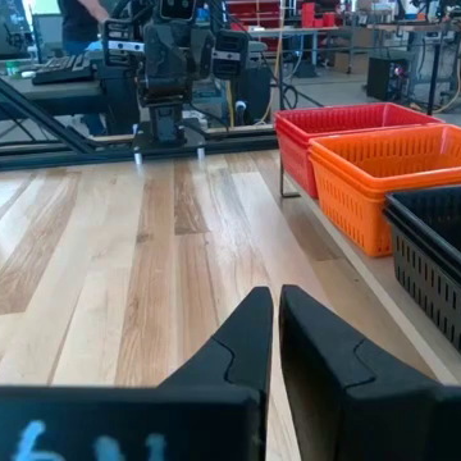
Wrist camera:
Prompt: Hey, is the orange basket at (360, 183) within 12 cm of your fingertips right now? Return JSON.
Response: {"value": false}

